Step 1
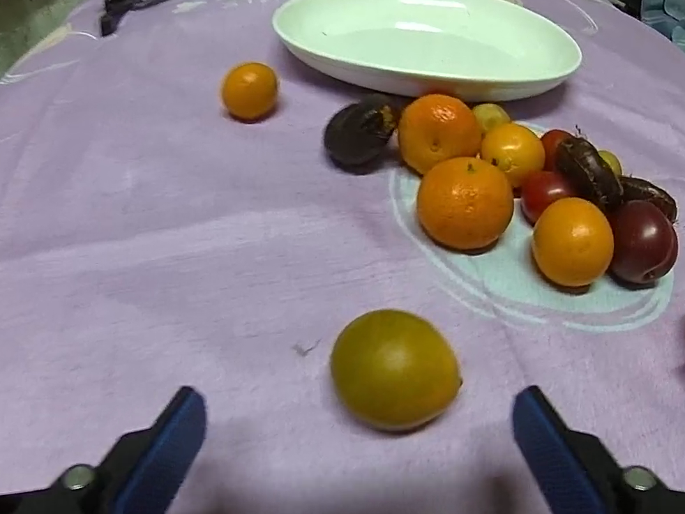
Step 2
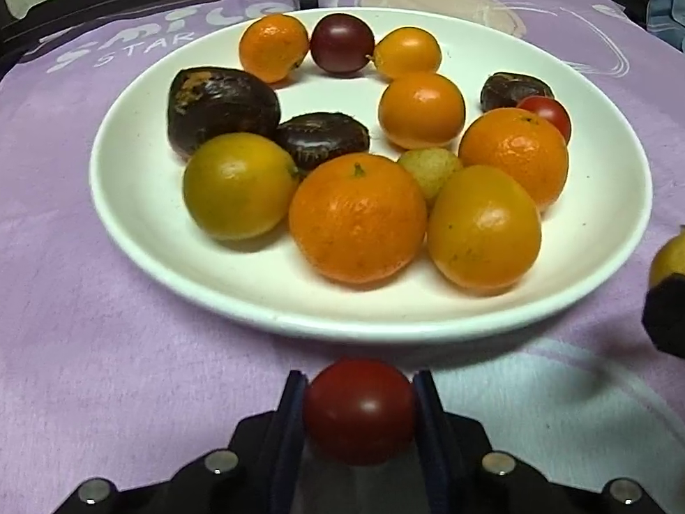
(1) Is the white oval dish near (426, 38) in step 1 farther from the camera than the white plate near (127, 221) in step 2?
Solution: yep
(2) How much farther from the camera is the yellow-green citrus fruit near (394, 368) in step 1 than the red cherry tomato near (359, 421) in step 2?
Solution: 22 mm
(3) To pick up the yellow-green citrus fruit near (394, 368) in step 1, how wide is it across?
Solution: 40 mm
